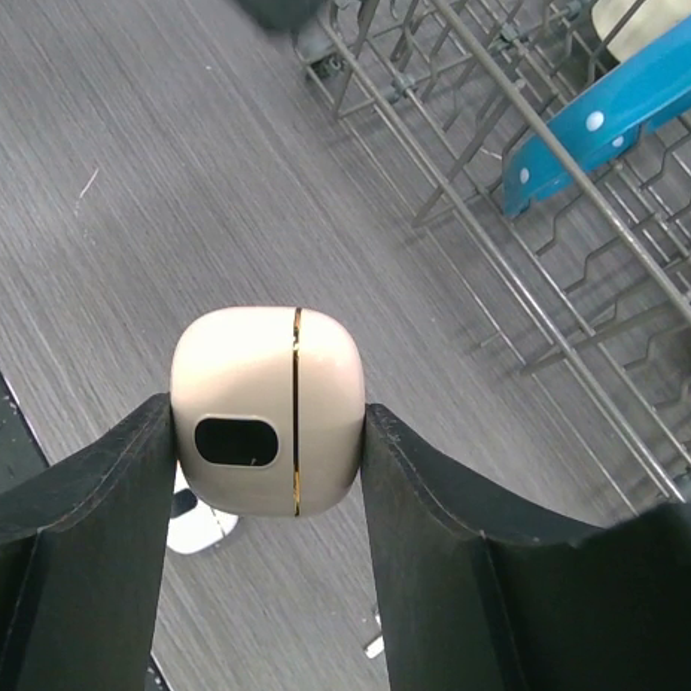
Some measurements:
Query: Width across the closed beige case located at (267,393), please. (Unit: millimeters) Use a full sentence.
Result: The closed beige case located at (267,393) is approximately 42 mm in width.
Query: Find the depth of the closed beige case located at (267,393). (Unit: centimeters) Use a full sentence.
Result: The estimated depth of the closed beige case located at (267,393) from the camera is 12.4 cm.
